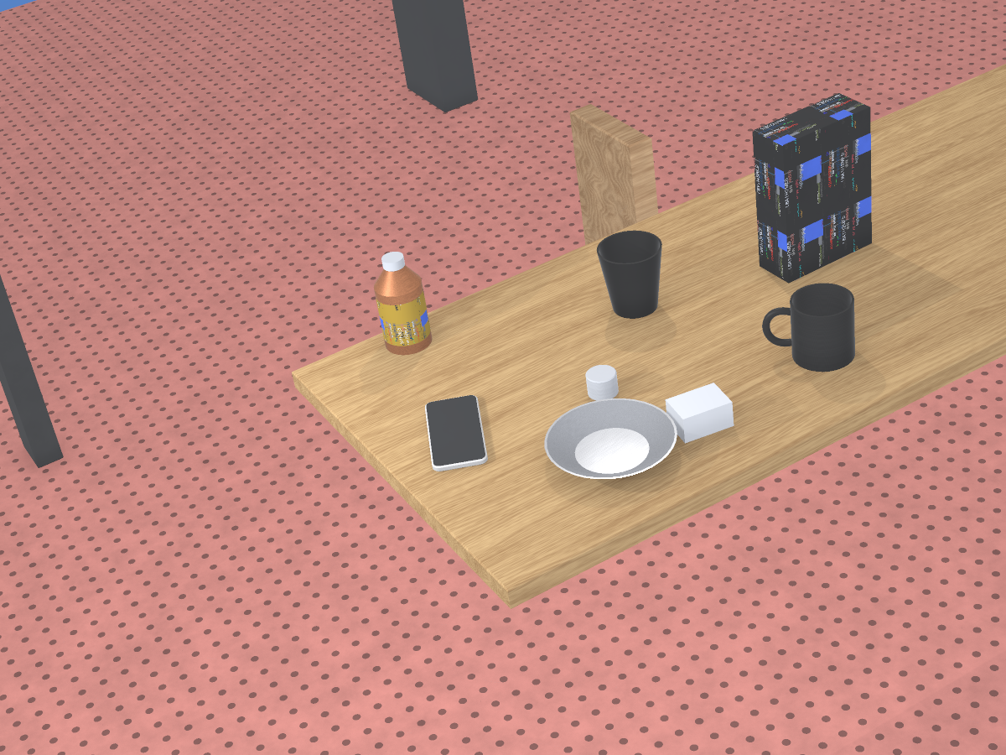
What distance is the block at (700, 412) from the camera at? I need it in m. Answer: It's roughly 2.11m from the lens.
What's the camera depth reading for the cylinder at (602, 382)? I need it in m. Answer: Roughly 2.20m from the viewpoint.
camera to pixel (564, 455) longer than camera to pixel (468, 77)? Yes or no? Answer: no
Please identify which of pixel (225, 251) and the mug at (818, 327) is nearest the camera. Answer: The mug at (818, 327) is closest.
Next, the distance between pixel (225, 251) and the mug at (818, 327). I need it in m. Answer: I'd say 2.70m.
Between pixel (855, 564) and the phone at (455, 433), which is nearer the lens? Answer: It's the phone at (455, 433).
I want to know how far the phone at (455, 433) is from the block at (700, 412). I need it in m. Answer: Roughly 0.31m in a straight line.
